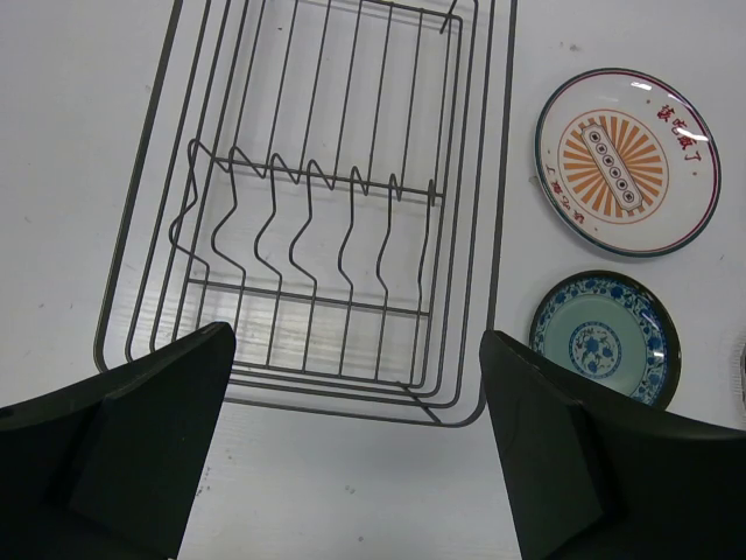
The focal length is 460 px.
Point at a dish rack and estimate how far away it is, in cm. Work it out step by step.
Position in the image: (301, 207)
Edge pixels: (132, 180), (478, 215)
Size in pixels = sqrt((478 - 132)^2 + (215 - 180)^2) = 348 px
True size ≈ 31.7 cm
Distance = focal length * true size / size in pixels = 460 * 31.7 / 348 = 41.9 cm
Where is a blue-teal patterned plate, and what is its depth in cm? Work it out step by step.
Position in the image: (599, 326)
Edge pixels: (544, 299), (679, 360)
Size in pixels = sqrt((679 - 544)^2 + (360 - 299)^2) = 148 px
True size ≈ 14.3 cm
Distance = focal length * true size / size in pixels = 460 * 14.3 / 148 = 44.4 cm
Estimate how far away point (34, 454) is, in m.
0.064
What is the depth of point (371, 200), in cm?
42.9
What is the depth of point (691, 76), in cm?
50.1
